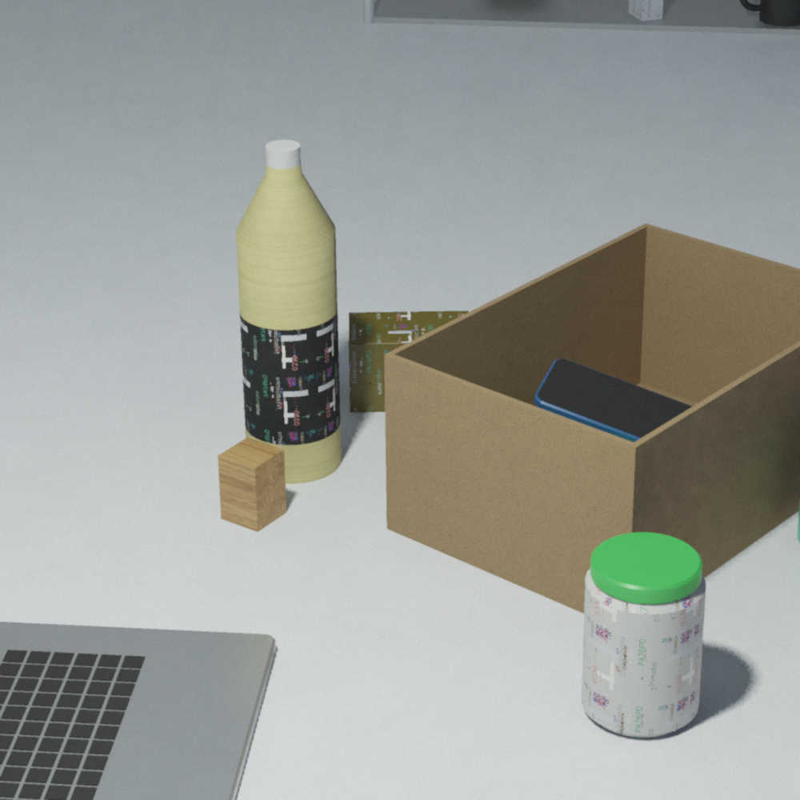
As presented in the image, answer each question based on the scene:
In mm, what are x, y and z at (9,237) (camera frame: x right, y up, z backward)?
(-451, 188, -2550)

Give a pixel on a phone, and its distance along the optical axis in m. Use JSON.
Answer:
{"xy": [604, 401], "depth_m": 1.941}

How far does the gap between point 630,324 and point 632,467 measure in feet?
1.443

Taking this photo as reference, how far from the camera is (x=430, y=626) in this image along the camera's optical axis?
180.3 cm

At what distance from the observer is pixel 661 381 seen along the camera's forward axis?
7.126 feet

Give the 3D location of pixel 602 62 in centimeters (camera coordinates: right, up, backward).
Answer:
(28.4, 47.3, -309.8)

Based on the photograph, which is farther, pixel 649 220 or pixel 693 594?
pixel 649 220

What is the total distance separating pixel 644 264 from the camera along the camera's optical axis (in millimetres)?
2132

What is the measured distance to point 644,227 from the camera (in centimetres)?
211.3

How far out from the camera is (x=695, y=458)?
1.793 m

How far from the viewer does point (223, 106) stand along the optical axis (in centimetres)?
295.1

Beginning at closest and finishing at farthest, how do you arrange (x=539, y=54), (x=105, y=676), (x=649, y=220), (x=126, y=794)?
(x=126, y=794) → (x=105, y=676) → (x=649, y=220) → (x=539, y=54)

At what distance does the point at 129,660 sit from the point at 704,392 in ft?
2.235

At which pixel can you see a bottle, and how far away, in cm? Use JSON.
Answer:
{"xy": [290, 319], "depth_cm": 194.5}

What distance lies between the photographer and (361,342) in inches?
83.21

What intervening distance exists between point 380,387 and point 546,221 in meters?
0.522

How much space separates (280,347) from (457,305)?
1.468 ft

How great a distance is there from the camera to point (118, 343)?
2.291m
